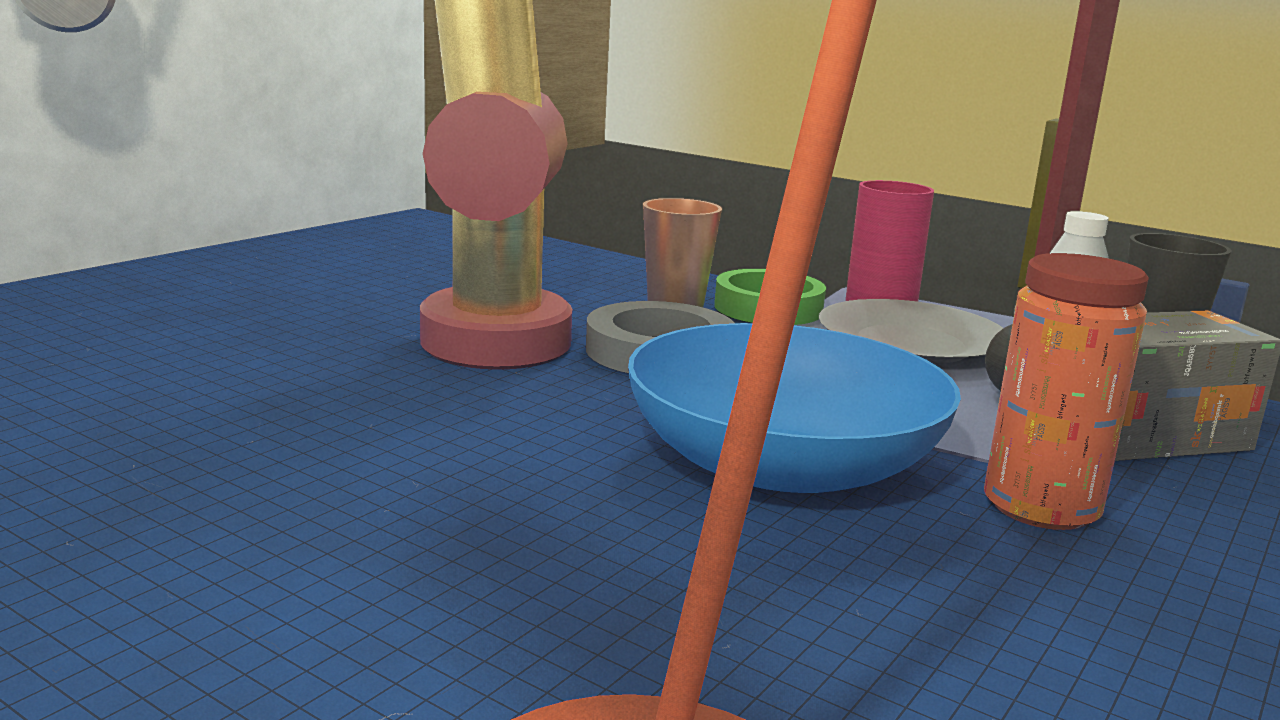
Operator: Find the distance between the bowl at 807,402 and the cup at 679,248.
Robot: The distance is about 22.5 centimetres.
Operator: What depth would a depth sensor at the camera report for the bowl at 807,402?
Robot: Maybe 74.3 centimetres.
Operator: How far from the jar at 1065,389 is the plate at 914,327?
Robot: 36.6 centimetres
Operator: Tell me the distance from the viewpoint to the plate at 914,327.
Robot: 94.9 centimetres from the camera.
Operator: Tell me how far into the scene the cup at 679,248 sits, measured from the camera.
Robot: Estimated at 91.6 centimetres.
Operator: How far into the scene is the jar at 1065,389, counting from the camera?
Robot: The depth is 58.6 centimetres.
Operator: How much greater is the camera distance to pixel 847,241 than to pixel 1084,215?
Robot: That's about 344.5 centimetres.
